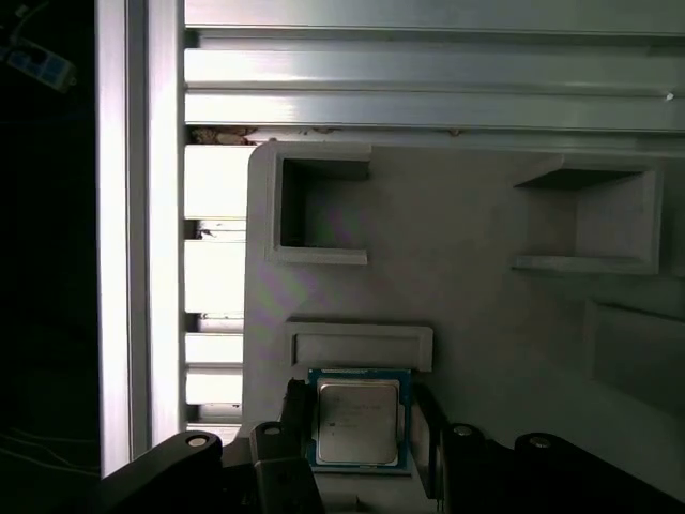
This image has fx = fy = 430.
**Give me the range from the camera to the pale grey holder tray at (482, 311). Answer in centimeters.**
17.4 cm

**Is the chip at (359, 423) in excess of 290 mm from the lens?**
no

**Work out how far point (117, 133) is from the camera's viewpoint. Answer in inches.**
7.0 in

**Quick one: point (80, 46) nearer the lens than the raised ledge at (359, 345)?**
no

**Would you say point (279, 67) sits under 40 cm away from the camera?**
yes

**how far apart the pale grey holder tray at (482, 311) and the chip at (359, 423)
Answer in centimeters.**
6.7 cm

